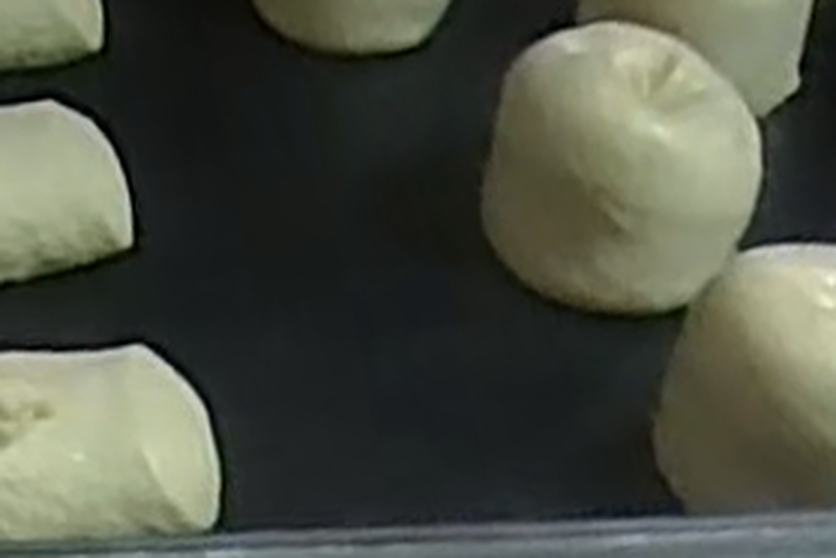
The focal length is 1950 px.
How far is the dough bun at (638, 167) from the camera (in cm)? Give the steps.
Edges: (619, 21), (619, 315)
Real span ≈ 6.7 cm
Span in the image = 315 - 21 = 294 px
Depth = focal length · real span / span in the image = 1950 · 6.7 / 294 = 44.4 cm
